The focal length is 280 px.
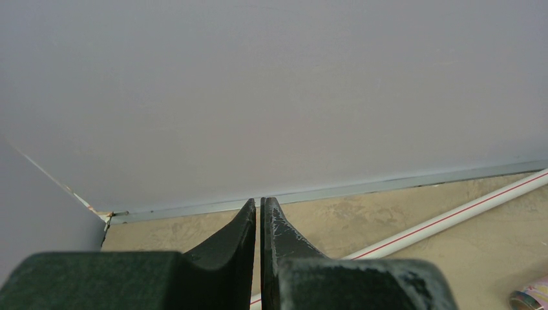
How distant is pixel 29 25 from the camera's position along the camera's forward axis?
0.319 meters

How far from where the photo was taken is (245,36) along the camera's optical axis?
0.344 metres

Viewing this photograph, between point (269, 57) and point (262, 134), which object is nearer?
point (269, 57)

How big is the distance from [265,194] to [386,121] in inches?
11.14

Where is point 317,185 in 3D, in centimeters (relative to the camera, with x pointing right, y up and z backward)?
(8.2, -5.7, -58.2)

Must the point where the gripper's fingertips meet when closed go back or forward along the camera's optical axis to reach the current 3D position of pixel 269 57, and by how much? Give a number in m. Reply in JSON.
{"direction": "forward", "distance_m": 0.219}

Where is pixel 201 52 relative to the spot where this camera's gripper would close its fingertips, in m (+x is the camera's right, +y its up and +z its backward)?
(-0.090, 0.160, -0.208)

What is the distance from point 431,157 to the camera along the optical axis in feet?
1.778

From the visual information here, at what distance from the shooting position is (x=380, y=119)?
18.09 inches

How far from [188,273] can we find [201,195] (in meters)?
0.567

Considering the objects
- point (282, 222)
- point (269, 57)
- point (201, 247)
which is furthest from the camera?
point (269, 57)

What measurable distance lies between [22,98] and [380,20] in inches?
19.54

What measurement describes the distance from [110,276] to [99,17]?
384 mm

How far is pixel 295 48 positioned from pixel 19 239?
0.521 meters

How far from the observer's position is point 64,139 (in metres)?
0.448

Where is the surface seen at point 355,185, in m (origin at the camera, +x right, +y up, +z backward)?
(0.163, -0.058, -0.583)

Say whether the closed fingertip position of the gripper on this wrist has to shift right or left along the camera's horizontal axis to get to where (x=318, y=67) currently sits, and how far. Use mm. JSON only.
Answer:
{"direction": "right", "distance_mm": 63}

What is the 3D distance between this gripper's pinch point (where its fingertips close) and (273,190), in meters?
0.439

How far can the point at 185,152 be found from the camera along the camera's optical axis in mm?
487

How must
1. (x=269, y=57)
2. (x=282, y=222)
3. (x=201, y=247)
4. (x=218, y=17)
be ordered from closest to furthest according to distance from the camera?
(x=201, y=247)
(x=282, y=222)
(x=218, y=17)
(x=269, y=57)

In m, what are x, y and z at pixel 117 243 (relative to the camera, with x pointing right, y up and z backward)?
(-0.325, -0.174, -0.558)

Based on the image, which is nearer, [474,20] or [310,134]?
[474,20]

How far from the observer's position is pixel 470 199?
530 millimetres

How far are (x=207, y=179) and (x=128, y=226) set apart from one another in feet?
0.680

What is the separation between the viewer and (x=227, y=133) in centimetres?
46.1

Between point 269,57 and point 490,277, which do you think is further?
point 490,277

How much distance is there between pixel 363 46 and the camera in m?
0.363
